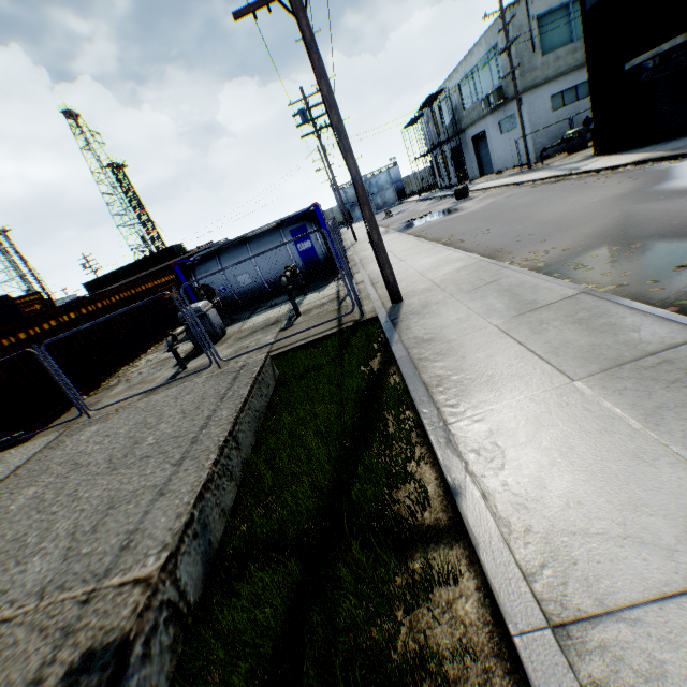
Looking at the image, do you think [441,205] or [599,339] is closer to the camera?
[599,339]

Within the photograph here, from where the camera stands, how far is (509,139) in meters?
28.2

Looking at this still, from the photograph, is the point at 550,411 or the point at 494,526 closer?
the point at 494,526

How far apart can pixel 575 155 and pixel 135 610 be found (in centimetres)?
2824

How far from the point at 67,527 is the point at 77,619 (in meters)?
1.54

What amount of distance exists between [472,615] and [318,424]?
281cm

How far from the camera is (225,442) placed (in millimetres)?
4016

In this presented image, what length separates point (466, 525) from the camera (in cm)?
250

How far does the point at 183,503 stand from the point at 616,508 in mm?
3409

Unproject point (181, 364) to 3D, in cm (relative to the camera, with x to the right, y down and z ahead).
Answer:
(-461, 60, 980)

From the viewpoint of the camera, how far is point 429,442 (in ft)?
12.0

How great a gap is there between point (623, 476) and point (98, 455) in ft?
20.3

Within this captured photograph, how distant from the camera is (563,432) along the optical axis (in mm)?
2916

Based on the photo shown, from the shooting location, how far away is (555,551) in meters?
2.13

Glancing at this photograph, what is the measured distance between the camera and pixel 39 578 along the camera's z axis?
9.82ft

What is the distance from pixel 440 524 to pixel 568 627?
1.06 meters

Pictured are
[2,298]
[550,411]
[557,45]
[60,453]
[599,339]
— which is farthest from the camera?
[2,298]

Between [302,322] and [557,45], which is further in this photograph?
[557,45]

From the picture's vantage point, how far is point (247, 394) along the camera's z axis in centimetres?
503

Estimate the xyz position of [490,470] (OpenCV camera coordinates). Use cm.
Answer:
(121, 105, 284)

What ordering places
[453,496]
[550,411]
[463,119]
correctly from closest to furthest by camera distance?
[453,496], [550,411], [463,119]

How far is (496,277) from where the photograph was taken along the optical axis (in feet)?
22.8

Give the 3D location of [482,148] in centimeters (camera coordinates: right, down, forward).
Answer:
(1371, -1921, 3388)
